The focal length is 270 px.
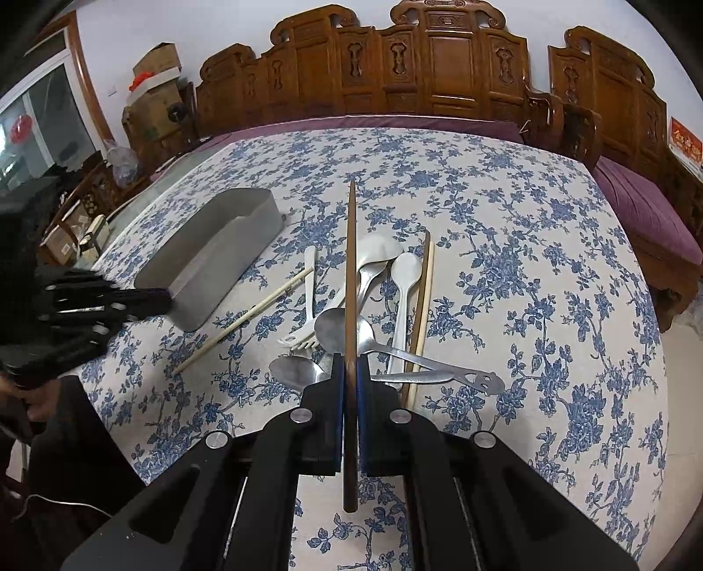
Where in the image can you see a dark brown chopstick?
(350, 272)

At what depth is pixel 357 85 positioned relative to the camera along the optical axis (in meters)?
1.035

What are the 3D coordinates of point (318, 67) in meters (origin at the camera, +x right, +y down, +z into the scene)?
(-0.164, -1.198, 1.035)

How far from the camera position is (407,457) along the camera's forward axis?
0.067 m

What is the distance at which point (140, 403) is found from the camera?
0.719 feet

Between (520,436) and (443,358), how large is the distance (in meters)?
0.094

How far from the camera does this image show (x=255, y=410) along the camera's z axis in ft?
0.675

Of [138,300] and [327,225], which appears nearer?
[138,300]

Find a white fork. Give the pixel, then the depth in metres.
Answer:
(307, 308), 0.262 metres

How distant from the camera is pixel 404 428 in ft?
0.247

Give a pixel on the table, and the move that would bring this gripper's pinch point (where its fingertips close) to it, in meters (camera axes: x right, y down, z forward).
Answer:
(549, 272), offset (0.222, -0.063, 0.112)

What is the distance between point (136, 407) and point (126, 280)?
289mm

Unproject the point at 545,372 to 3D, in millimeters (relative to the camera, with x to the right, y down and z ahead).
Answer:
(167, 65, 181)

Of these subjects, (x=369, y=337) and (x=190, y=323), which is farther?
(x=190, y=323)

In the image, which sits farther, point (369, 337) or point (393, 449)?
point (369, 337)

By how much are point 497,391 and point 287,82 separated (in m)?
1.671

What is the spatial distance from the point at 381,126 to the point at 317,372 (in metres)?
1.047

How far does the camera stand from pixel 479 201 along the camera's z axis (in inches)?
13.28

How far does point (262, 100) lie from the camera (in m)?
1.265

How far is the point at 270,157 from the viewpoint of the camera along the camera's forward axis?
58.1cm

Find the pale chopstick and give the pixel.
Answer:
[245,317]
